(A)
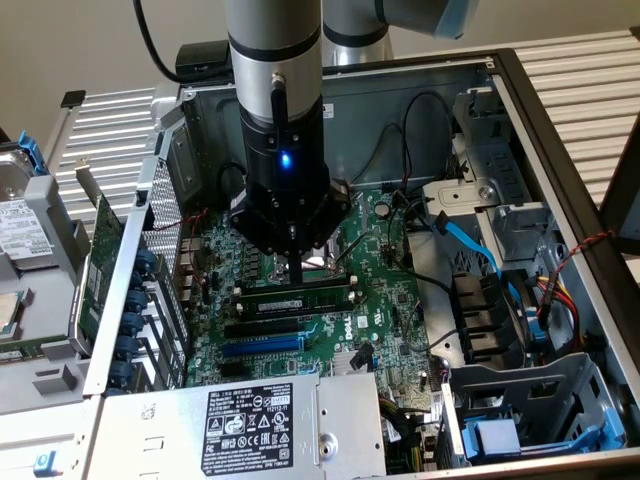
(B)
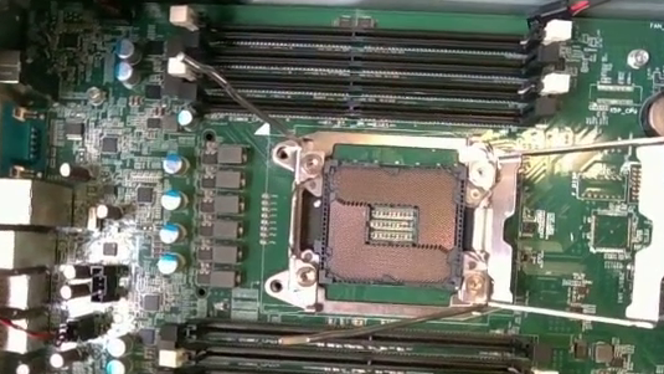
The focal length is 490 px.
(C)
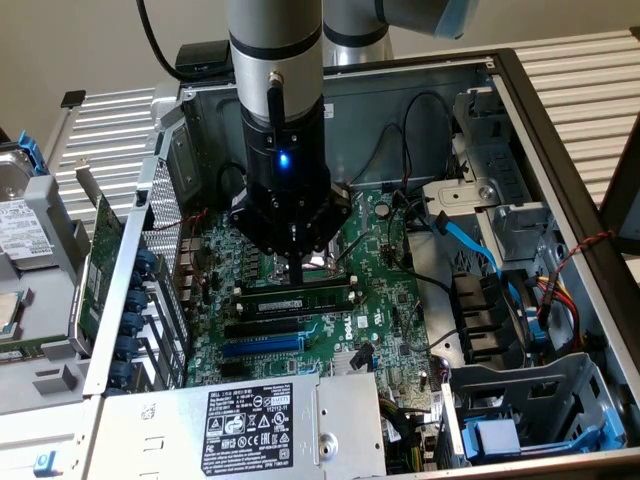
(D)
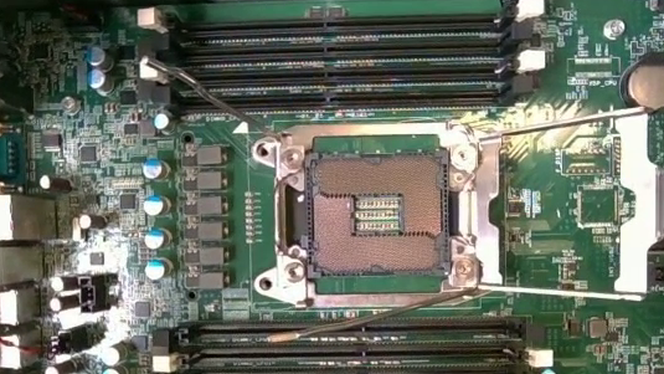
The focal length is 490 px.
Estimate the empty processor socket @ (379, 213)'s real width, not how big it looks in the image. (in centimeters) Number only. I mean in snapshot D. 5.6
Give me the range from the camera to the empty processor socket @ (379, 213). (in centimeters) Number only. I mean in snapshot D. 20.4
